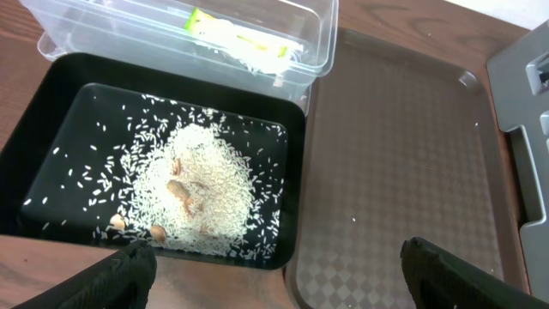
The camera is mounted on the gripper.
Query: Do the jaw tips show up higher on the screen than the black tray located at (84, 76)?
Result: No.
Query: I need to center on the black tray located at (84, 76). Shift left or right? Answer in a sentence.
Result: To reach the black tray located at (84, 76), the hand has to go left.
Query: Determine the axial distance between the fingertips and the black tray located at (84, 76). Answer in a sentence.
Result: Moving straight along its axis, the tool tip reaches the level of the black tray located at (84, 76) after 24.5 cm.
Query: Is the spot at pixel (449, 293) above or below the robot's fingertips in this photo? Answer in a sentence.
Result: In the photo, the spot at pixel (449, 293) is below the robot's fingertips.
